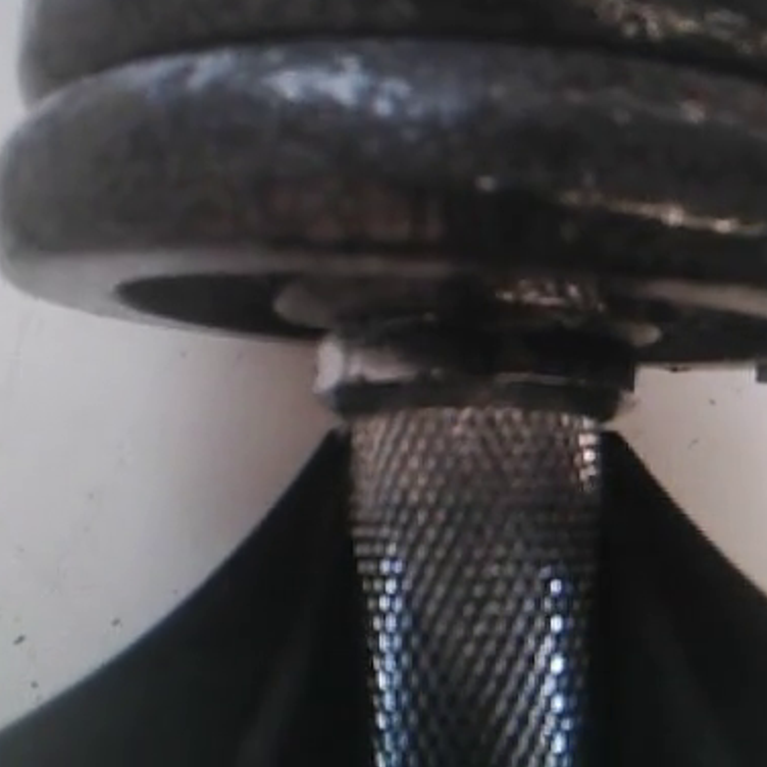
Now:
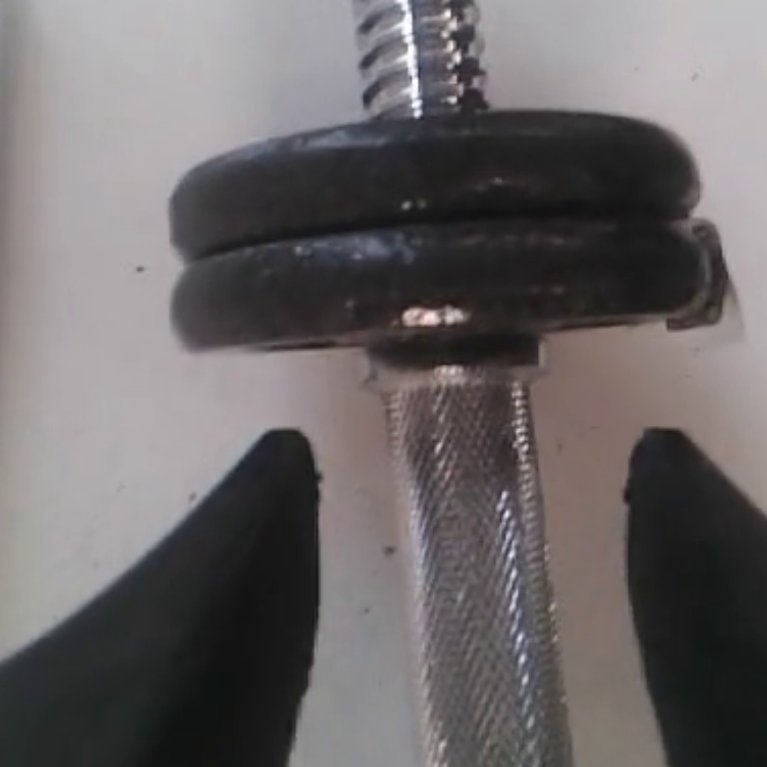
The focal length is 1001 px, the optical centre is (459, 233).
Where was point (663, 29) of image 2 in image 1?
out of view
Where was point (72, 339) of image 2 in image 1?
out of view
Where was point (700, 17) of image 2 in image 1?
out of view
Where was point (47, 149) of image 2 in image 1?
out of view
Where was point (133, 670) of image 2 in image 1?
on the gripper
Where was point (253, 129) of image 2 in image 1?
hidden
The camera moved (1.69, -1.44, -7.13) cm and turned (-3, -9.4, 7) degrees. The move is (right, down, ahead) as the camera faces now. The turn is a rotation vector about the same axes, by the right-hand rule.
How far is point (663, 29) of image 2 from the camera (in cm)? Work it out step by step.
In image 1: out of view, so can't triangulate
Estimated depth ≈ 25.4 cm
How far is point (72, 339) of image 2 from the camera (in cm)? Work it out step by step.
In image 1: out of view, so can't triangulate
Estimated depth ≈ 20.9 cm
